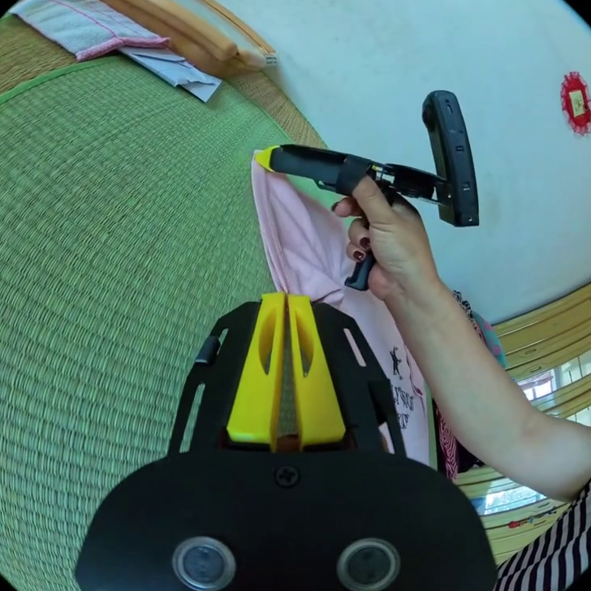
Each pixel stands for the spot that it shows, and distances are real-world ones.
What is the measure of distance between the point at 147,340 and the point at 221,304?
0.064 m

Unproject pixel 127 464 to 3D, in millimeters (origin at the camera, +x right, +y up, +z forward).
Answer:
(-87, -87, 78)

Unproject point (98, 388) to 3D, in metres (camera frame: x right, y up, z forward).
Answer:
(-0.100, -0.046, 0.084)

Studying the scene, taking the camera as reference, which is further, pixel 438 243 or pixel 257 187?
pixel 438 243

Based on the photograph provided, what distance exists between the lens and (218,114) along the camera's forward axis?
0.810ft

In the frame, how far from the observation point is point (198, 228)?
171mm

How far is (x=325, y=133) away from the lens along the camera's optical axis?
0.628 meters

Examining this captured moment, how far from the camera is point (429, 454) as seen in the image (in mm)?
595

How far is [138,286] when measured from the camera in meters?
0.120

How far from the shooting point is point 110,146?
0.387 feet

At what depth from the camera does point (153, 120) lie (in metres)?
0.155

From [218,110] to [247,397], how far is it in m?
0.356

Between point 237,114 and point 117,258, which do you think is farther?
point 237,114

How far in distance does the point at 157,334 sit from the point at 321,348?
0.325ft

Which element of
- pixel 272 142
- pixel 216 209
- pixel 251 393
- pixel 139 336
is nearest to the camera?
pixel 251 393

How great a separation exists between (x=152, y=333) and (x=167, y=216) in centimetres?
8.9

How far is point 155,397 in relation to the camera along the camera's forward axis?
0.352ft

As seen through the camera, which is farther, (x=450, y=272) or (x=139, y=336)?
(x=450, y=272)

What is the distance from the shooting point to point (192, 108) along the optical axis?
20.7cm

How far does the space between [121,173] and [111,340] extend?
12.0 cm

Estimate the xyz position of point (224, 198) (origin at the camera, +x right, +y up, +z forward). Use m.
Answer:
(-0.069, 0.095, 0.206)

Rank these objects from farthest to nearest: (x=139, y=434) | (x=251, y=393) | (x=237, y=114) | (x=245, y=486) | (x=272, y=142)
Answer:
(x=272, y=142) > (x=237, y=114) > (x=139, y=434) > (x=251, y=393) > (x=245, y=486)

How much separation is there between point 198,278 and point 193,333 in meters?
0.041
